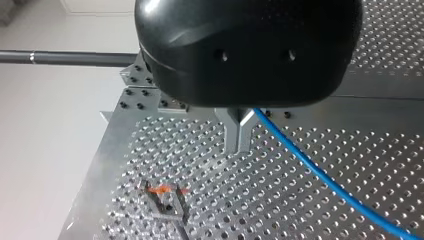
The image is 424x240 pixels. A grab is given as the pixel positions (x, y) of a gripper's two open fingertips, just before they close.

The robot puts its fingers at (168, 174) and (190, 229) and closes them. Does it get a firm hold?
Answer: Yes

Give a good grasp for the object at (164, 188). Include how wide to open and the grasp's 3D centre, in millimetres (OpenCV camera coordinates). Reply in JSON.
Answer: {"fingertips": [[128, 197], [203, 212]], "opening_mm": 68, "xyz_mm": [-43, 64, 257]}

